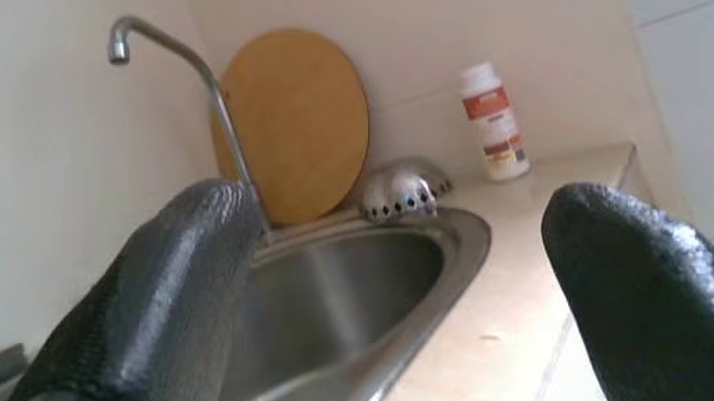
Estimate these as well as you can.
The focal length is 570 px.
Which sits closer to the frame's left border: the curved faucet or the bottle located at (x=482, y=93)?
Answer:
The curved faucet
I want a half-size crop that excludes the curved faucet. Which half do I discard, left or right?
Answer:
Left
Would the bottle located at (x=482, y=93) have to move leftward in the picture to reach its centre?
Answer:
Yes
